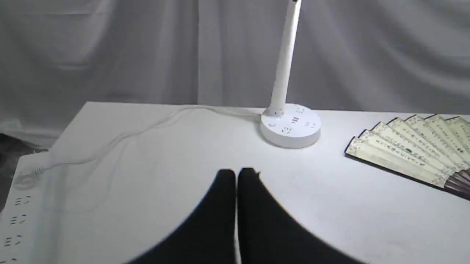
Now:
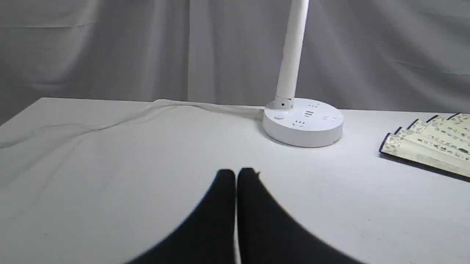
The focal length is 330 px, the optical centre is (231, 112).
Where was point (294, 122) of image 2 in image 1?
[283, 129]
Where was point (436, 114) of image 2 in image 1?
[397, 116]
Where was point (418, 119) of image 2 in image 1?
[381, 122]
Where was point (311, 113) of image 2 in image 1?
[297, 119]
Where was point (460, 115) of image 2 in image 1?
[416, 117]
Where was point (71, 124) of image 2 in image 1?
[116, 129]
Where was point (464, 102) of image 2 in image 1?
[447, 80]
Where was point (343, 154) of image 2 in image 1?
[318, 155]
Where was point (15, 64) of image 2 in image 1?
[42, 47]
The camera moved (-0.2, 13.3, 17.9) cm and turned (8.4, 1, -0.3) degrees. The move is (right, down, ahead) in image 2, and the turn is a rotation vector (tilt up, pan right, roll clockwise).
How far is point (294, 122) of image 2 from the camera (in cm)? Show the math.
In image 1: (283, 129)
Lens distortion: small
Without the rotation = (283, 129) rotated by (-8.4, -1, 0.3) degrees = (278, 178)
Disparity in y = 178 - 122 = 56 px
Pixels from centre = 178 - 112 = 66 px
Depth = (focal length · move down - pixels from centre · move ahead) / disparity = (330 · 13.3 - 66 · 17.9) / 56 = (4389 - 1181.4) / 56 = 3207.6 / 56 = 57.3 cm
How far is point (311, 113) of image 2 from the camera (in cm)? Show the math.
In image 1: (297, 119)
Lens distortion: small
Without the rotation = (297, 119) rotated by (-8.4, -1, 0.3) degrees = (292, 168)
Disparity in y = 168 - 113 = 55 px
Pixels from centre = 168 - 112 = 56 px
Depth = (focal length · move down - pixels from centre · move ahead) / disparity = (330 · 13.3 - 56 · 17.9) / 55 = (4389 - 1002.4) / 55 = 3386.6 / 55 = 61.6 cm
